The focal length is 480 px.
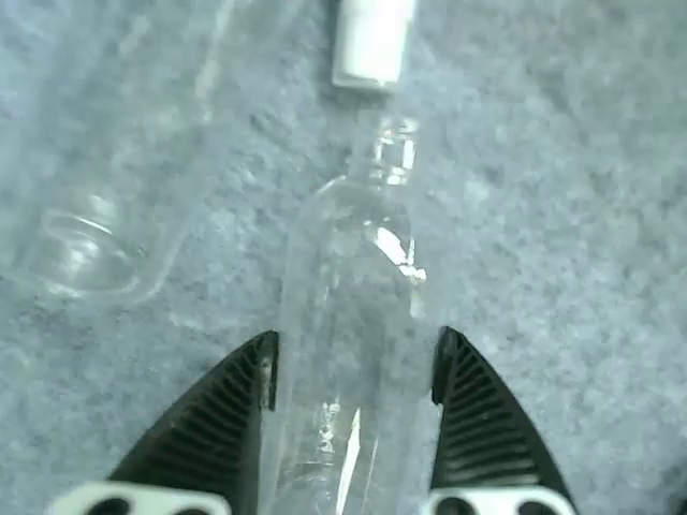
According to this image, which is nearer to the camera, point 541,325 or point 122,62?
point 122,62

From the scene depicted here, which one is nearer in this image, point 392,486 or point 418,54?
point 418,54

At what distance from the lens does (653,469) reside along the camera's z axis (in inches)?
6.28

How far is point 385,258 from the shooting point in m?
0.14

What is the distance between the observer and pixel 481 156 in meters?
0.13

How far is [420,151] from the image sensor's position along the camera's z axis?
131 mm

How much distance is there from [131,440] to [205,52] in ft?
0.39

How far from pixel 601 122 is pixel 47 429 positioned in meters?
0.19

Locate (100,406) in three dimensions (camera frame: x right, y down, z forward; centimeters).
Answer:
(-7.9, 4.6, 15.0)

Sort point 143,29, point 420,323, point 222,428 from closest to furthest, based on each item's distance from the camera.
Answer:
point 222,428
point 143,29
point 420,323

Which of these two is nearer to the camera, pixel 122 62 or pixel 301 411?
pixel 122 62

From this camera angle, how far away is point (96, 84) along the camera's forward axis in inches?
4.94

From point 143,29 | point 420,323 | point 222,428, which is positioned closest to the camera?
point 222,428

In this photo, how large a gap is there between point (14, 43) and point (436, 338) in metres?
0.14

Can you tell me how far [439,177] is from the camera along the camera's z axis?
0.437ft

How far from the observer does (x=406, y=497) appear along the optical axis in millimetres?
161

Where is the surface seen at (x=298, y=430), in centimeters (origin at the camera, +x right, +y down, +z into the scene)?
(-1.7, 5.3, 14.7)

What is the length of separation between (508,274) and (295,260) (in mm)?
62

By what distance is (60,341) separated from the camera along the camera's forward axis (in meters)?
0.14

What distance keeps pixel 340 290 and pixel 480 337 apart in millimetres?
45

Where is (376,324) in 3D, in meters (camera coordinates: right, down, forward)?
(0.006, 0.020, 0.144)

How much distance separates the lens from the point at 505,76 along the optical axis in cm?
12.7

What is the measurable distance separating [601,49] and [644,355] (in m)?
0.09
